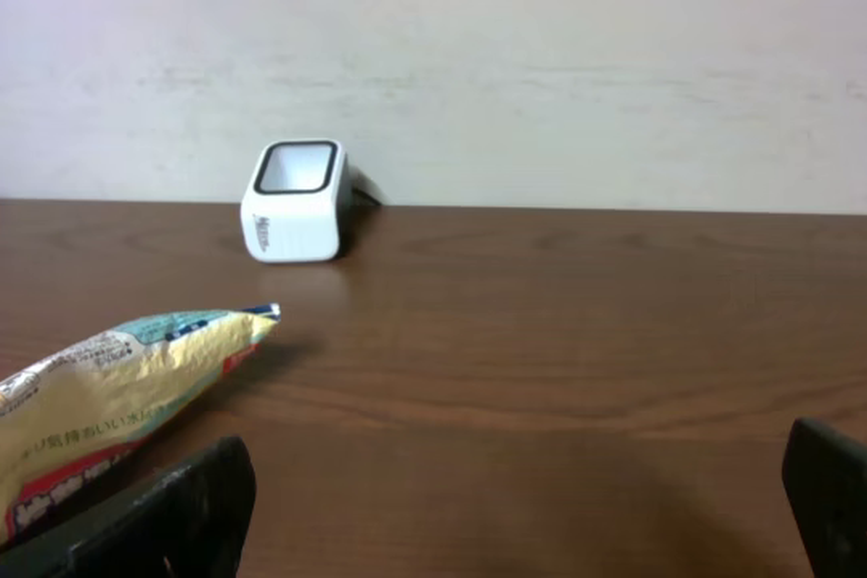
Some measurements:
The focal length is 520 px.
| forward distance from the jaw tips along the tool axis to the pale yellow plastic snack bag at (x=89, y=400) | 0.131 metres |
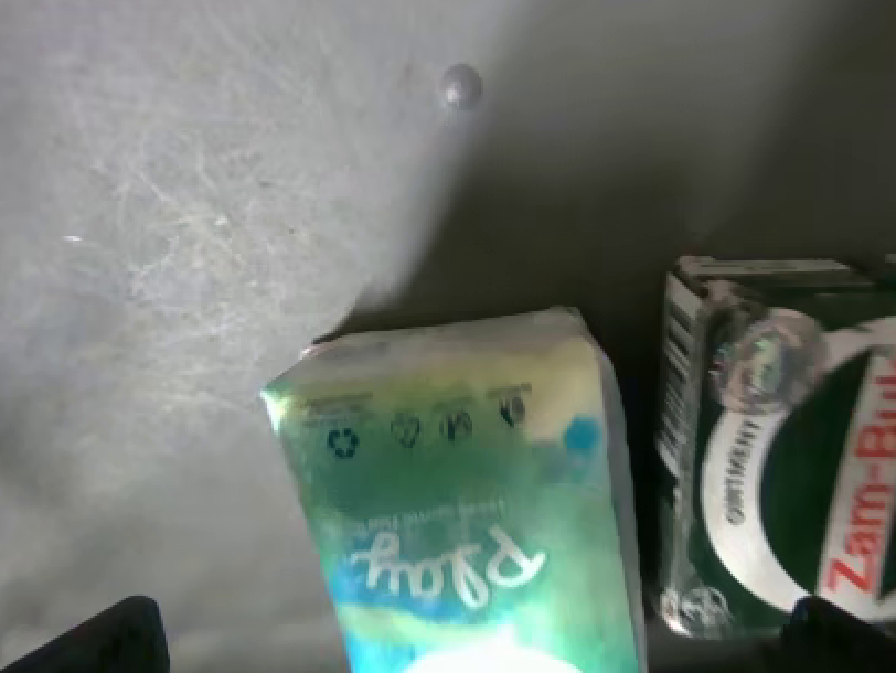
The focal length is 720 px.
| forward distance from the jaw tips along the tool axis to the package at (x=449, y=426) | 0.020 metres |
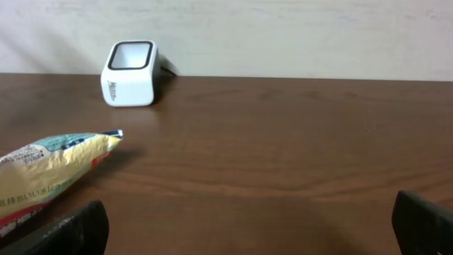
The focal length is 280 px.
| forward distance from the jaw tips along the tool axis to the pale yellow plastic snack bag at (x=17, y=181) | 0.129 metres |
